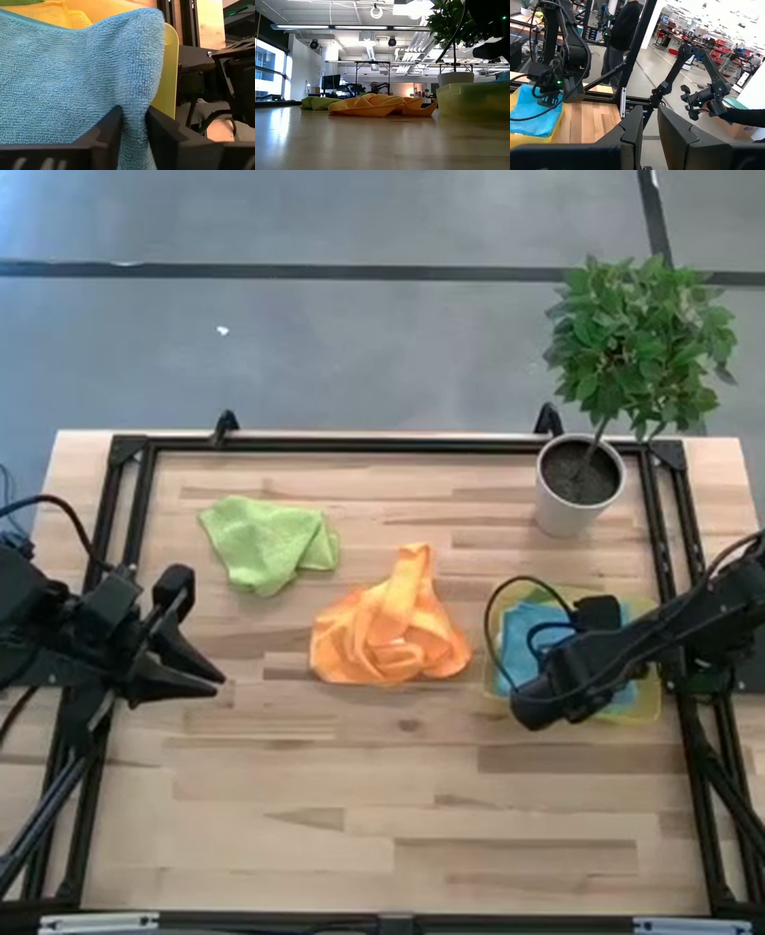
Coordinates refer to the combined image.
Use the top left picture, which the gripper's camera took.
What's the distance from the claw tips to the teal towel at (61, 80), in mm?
70
